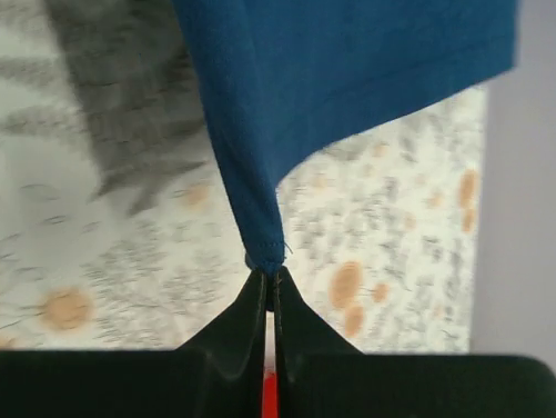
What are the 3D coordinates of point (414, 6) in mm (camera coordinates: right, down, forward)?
(82, -121, 262)

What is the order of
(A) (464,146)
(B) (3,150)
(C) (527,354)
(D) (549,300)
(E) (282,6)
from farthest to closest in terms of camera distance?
(C) (527,354), (D) (549,300), (A) (464,146), (E) (282,6), (B) (3,150)

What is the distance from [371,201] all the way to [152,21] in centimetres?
21.1

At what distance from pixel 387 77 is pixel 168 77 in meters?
0.14

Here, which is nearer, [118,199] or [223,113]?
[223,113]

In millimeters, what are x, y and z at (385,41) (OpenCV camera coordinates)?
(64, -99, 261)

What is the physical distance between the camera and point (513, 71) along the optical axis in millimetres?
430

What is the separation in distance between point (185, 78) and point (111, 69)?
36 mm

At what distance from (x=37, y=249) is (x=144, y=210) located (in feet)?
0.16

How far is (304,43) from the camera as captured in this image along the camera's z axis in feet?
0.75

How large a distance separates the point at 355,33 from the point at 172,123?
0.384 feet

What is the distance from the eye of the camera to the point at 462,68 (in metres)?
0.30

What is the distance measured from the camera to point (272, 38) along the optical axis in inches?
8.47

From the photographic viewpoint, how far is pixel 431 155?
391 mm

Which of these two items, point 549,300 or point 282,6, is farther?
point 549,300

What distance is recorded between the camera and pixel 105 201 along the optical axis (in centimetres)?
19.6

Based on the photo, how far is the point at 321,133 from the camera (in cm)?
26.6

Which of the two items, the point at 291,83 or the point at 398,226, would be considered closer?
the point at 291,83

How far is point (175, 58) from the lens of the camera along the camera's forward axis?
0.671 feet

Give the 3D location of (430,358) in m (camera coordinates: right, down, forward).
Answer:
(0.012, 0.012, 0.033)

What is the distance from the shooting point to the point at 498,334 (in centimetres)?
55.4

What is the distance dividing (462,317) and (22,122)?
1.706 ft

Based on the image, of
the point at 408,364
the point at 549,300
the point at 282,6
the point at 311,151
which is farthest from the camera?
the point at 549,300
